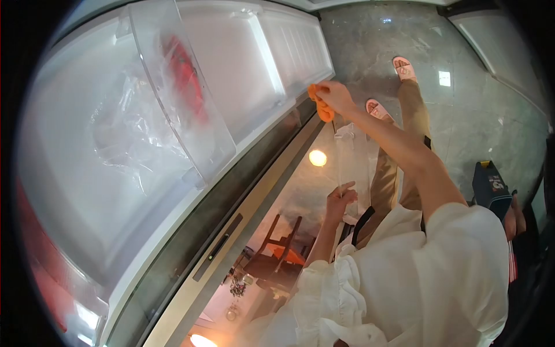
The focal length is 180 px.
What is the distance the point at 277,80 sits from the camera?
40.6cm

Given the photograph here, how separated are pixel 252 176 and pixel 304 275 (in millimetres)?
364

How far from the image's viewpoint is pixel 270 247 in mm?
2549

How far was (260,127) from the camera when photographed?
329mm

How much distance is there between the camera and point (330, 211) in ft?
1.60

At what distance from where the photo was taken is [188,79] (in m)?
0.16

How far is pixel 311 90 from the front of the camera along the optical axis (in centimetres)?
45.2

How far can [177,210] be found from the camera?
194 mm

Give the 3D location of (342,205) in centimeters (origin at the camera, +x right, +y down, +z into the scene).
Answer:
(15.4, 7.7, 48.5)

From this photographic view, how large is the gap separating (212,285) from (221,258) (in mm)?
101

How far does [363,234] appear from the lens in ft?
1.61

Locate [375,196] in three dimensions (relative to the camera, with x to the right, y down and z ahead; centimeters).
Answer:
(33.1, 6.7, 61.8)

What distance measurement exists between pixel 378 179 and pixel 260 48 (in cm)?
64.1

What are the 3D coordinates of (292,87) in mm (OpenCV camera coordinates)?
(12, -264, 465)

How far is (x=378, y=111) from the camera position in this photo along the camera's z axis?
2.898ft
